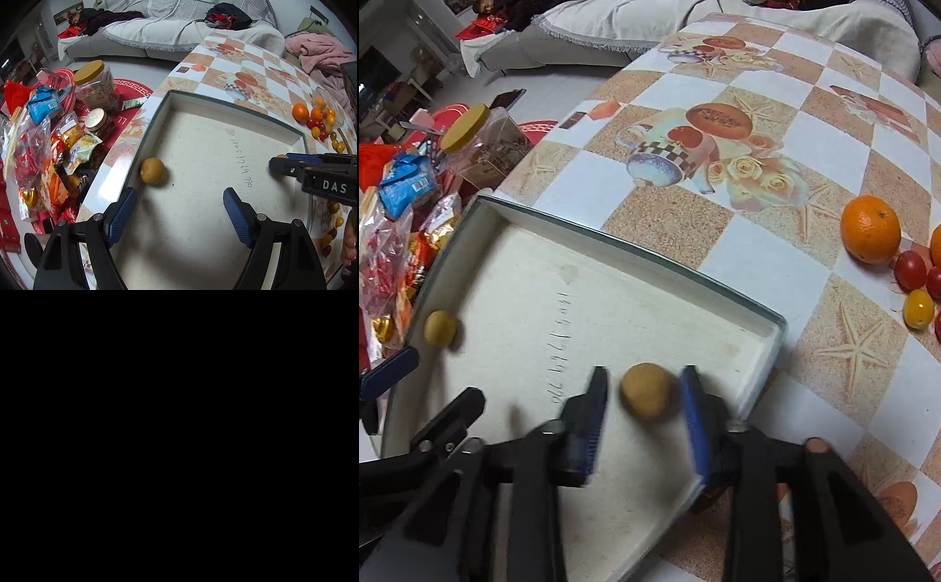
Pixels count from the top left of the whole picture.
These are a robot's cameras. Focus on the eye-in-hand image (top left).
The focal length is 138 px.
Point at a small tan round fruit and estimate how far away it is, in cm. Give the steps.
Position in the image: (153, 171)
Edge pixels: (152, 185), (154, 157)
Size in the image = √((154 - 152)² + (185 - 157)²) = 28 px
True size ≈ 2.8 cm
Distance = focal length × true size / size in the image = 138 × 2.8 / 28 = 13.8 cm
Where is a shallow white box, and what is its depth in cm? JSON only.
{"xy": [201, 143], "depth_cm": 16.5}
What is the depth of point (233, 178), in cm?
14.6
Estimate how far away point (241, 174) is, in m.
0.148
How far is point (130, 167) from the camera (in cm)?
12.1
